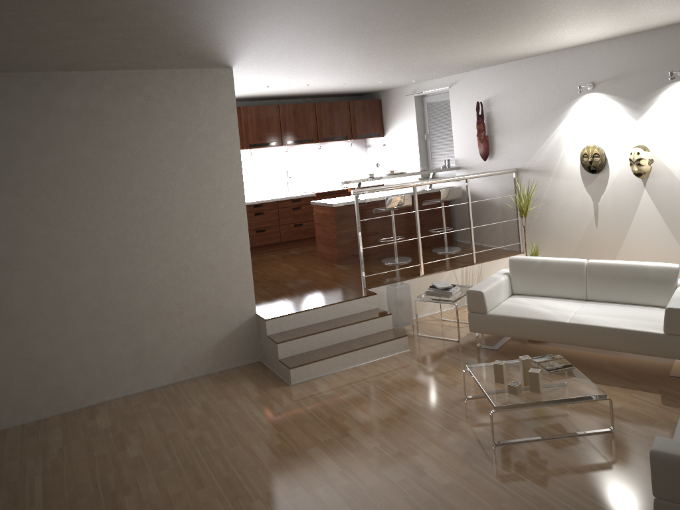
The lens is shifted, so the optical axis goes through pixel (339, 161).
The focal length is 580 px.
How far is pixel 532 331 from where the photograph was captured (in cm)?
492

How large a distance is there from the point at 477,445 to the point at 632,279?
224 cm

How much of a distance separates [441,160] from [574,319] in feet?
13.7

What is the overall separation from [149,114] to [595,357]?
14.4 ft

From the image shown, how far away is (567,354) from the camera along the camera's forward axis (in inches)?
199

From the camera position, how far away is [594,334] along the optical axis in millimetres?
4625

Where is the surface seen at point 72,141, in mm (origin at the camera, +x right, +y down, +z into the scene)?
(-2226, -174, 4842)

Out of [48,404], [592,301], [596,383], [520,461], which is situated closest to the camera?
[520,461]

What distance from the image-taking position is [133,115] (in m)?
5.07

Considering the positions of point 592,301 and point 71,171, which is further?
point 592,301

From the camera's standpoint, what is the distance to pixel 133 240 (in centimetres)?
506

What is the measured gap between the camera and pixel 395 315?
598 centimetres

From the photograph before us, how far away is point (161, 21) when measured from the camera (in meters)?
3.37

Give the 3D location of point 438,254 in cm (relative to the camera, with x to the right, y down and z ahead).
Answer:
(127, 120, 752)

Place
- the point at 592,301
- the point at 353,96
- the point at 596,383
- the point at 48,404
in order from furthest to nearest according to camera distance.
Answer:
the point at 353,96 > the point at 592,301 > the point at 48,404 > the point at 596,383

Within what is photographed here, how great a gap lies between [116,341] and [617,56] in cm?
542

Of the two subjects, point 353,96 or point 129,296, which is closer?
point 129,296

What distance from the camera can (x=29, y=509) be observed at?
11.4 ft

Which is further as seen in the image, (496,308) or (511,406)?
(496,308)

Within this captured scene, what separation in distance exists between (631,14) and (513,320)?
2.68 meters

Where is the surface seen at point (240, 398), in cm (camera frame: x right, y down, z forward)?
(-82, 193, 475)

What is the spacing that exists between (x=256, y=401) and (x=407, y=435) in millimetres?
1350

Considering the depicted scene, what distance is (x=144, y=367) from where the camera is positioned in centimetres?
509
